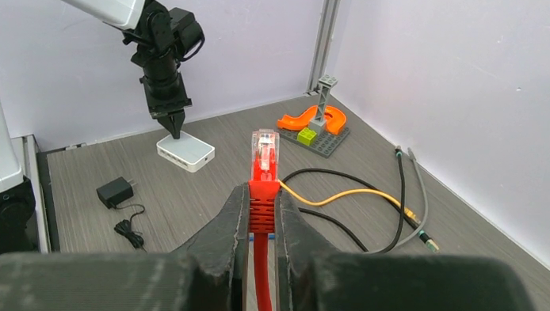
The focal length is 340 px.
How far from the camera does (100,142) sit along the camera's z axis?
0.780 m

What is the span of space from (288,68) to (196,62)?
0.875 feet

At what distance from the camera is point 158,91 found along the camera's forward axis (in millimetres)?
607

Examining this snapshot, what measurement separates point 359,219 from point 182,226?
1.027ft

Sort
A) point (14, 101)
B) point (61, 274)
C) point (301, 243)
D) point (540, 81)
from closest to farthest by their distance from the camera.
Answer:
point (61, 274)
point (301, 243)
point (540, 81)
point (14, 101)

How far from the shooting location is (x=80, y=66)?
26.49 inches

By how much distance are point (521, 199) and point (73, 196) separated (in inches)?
31.47

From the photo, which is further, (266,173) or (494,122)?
(494,122)

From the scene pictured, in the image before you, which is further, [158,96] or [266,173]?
[158,96]

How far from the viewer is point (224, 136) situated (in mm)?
774

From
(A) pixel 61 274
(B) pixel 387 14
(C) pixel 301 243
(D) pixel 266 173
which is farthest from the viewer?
(B) pixel 387 14

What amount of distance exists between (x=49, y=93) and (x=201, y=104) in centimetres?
33.2

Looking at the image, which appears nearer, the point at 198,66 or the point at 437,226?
the point at 437,226

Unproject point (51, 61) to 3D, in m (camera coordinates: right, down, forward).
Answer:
(-0.425, -0.179, 0.641)

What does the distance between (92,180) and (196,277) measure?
671 mm

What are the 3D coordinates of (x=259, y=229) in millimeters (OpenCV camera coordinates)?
(-6, 29, 132)

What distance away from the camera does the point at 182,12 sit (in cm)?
58.3

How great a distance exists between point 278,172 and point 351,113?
326 millimetres

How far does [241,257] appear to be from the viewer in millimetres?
90

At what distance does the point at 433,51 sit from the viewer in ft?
2.269

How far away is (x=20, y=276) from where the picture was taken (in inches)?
1.29

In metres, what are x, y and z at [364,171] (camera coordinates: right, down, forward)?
(0.189, 0.034, 0.732)

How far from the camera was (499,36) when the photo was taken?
0.582 metres
